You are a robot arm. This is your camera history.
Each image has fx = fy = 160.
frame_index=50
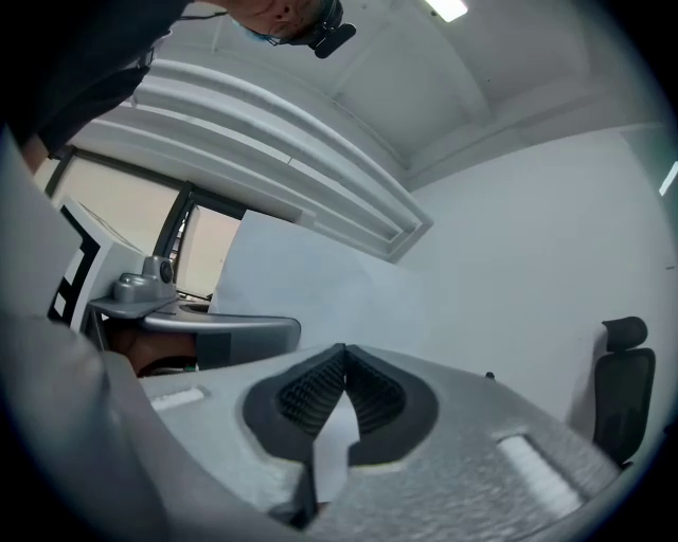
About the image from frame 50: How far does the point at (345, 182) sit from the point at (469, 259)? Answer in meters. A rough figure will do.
About 1.2 m.
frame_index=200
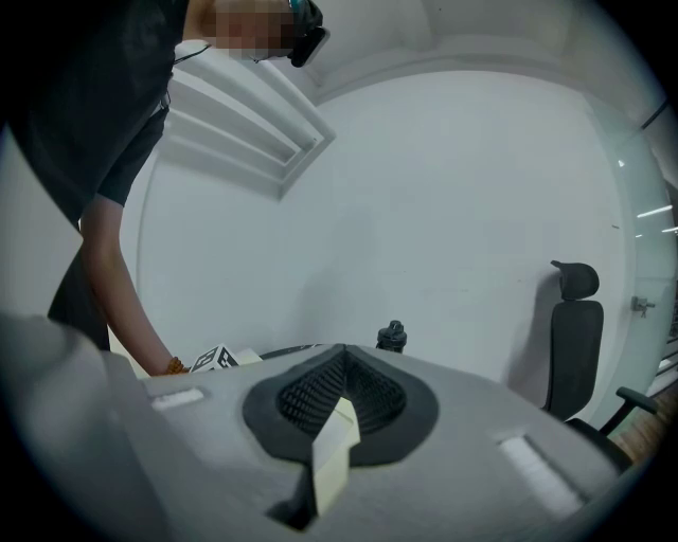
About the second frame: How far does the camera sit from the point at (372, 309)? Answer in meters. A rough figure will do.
It's 0.9 m away.
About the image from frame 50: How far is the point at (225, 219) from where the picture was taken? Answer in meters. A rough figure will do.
It's 1.3 m away.
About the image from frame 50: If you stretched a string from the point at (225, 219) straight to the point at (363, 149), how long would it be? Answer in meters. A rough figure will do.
About 1.7 m apart.
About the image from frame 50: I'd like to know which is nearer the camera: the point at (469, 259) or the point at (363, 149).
Going with the point at (469, 259).
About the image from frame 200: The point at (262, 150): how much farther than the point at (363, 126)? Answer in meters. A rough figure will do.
The point at (262, 150) is 0.2 m farther back.
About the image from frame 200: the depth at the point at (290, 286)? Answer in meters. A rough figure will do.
1.2 m, roughly.
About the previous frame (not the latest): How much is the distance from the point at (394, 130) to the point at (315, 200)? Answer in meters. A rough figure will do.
Around 1.7 m, point to point.
